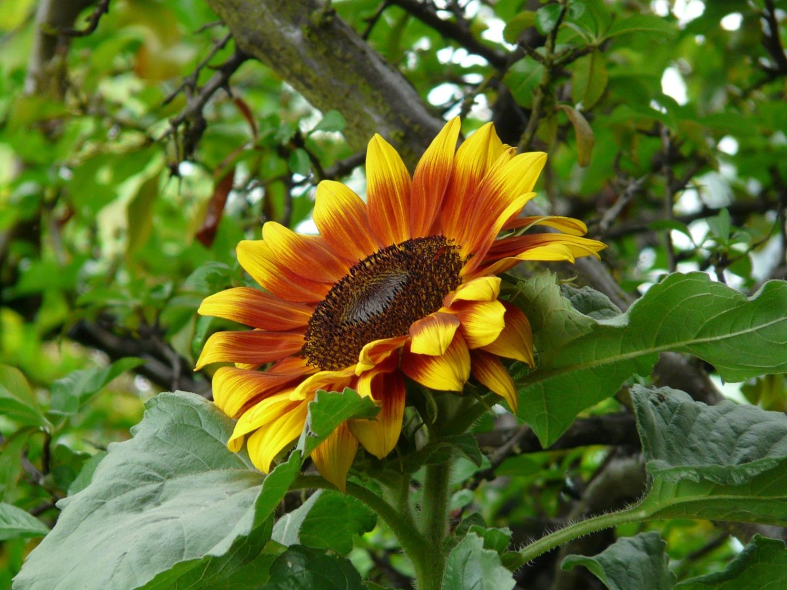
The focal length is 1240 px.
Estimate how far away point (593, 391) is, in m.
0.398
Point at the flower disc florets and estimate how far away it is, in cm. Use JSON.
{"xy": [382, 299], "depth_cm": 40.9}
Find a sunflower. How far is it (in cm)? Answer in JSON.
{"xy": [385, 297], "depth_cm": 40.8}
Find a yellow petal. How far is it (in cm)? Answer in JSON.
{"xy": [468, 177], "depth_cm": 41.0}
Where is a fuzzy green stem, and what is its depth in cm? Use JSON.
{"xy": [579, 531], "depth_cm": 38.7}
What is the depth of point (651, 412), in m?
0.399
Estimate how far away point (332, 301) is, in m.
0.429
